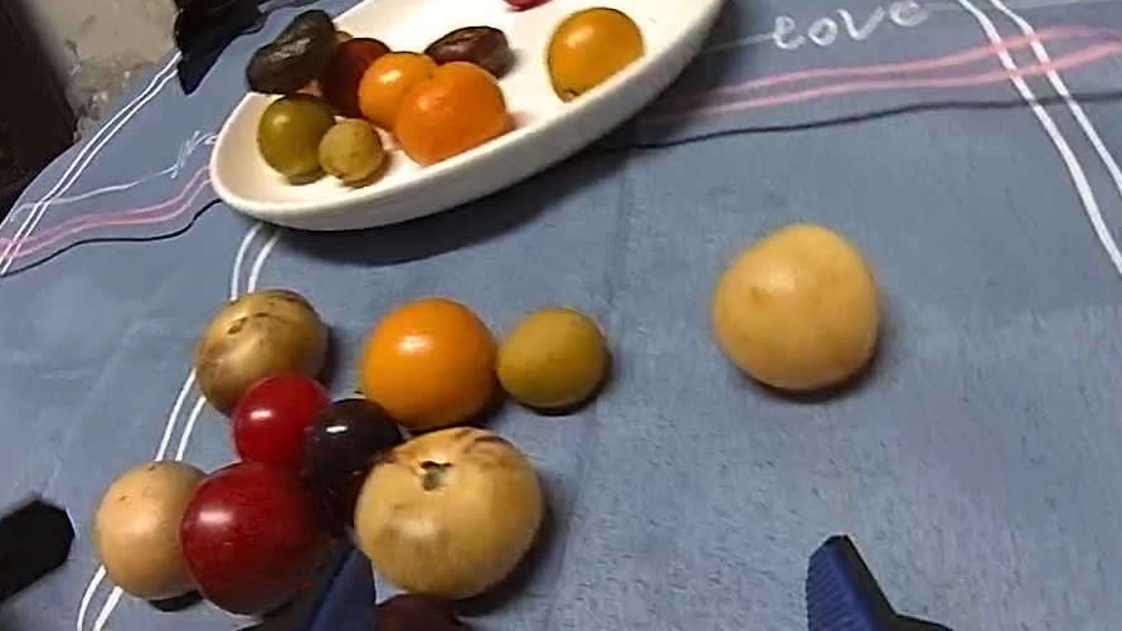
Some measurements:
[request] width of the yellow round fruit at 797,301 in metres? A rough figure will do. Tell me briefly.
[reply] 0.04 m or so.
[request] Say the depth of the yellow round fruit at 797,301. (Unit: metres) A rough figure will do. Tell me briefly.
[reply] 0.16 m from the camera.
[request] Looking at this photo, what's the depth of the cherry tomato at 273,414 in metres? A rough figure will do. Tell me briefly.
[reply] Close to 0.20 m.
